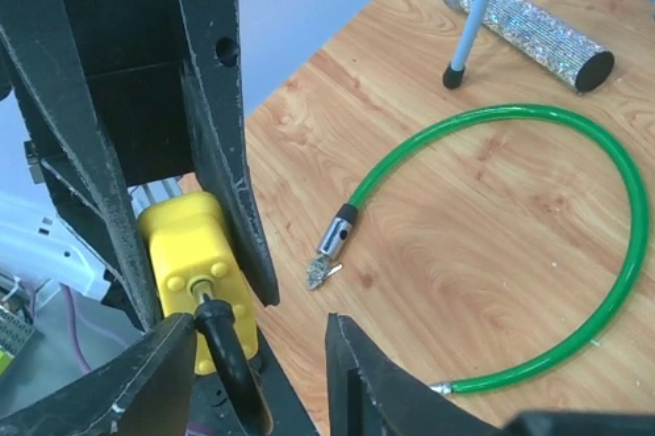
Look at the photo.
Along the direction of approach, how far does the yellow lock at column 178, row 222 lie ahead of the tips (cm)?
3.5 centimeters

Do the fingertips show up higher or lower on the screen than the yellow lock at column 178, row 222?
lower

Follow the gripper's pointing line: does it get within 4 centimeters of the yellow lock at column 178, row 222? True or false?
true

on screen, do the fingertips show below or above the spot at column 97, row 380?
above

